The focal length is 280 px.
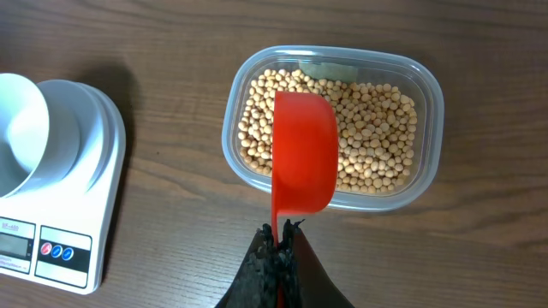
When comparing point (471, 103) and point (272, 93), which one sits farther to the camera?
point (471, 103)

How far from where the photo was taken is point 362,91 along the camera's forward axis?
23.1cm

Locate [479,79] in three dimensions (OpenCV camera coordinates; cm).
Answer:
(19.9, -6.9, 26.2)

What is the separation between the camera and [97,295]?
0.969ft

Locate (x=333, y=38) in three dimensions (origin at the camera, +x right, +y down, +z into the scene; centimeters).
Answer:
(6.6, -12.1, 29.3)

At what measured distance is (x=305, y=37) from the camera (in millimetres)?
299

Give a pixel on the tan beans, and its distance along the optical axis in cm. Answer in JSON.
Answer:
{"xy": [372, 136], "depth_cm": 21.9}

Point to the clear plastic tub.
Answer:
[428, 94]

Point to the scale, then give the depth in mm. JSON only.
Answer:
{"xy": [63, 239], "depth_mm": 290}

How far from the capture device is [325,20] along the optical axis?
29.8 cm

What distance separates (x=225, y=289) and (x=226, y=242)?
1.77 inches

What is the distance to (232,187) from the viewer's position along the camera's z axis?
287 millimetres

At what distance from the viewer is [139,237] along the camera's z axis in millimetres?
296

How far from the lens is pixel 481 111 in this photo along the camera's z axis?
25.8cm

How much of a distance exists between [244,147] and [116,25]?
0.264 m

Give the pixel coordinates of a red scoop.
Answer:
(301, 154)

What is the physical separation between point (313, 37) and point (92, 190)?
284mm

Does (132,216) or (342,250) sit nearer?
(342,250)

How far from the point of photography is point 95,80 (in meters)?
0.339

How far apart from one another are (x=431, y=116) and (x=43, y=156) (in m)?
0.313
